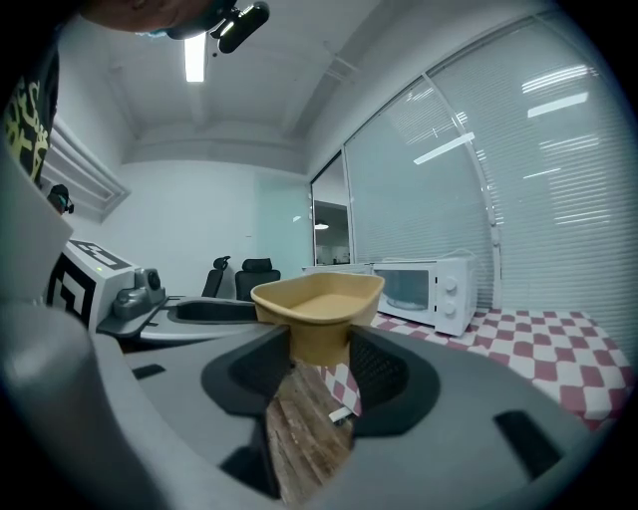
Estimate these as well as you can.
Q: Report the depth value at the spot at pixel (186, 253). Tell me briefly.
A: That's 1492 millimeters.
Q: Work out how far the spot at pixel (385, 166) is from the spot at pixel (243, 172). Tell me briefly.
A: Approximately 1863 millimeters.
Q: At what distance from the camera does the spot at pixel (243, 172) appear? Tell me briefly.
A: That's 1870 millimeters.
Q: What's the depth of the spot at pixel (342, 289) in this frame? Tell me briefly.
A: That's 192 millimeters.
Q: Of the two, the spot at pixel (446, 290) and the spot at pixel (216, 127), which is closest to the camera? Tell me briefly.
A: The spot at pixel (446, 290) is nearer the lens.
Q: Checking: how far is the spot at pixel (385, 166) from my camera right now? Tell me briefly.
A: Roughly 1047 millimeters from the viewpoint.
